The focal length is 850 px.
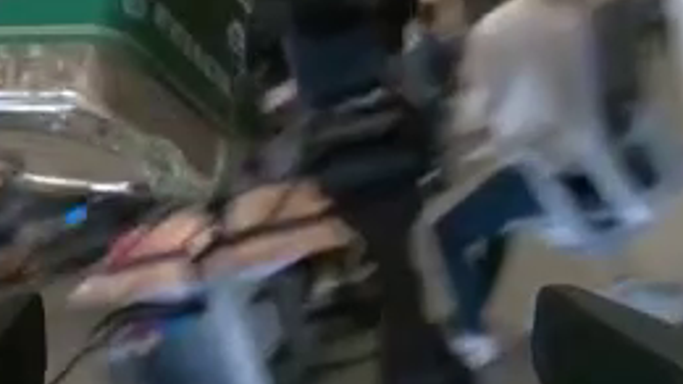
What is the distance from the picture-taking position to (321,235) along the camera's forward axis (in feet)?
7.730

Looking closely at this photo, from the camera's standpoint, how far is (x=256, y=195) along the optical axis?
2.607 meters

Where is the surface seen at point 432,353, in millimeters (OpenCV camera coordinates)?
(74, 137, 742)

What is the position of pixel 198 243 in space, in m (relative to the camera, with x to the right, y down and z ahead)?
(-0.409, 0.144, 2.380)

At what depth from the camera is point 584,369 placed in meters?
0.103

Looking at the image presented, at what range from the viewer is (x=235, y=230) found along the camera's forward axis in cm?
240.7

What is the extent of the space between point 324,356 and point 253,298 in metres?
0.893

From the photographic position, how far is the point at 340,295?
3494 mm

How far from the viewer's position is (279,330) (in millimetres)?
2797

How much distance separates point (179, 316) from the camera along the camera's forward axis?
2.535 meters

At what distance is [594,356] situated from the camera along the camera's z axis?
10.0 cm

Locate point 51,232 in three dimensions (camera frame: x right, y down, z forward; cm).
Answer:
(-170.1, 23.9, 480.5)

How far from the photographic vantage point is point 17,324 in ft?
0.290
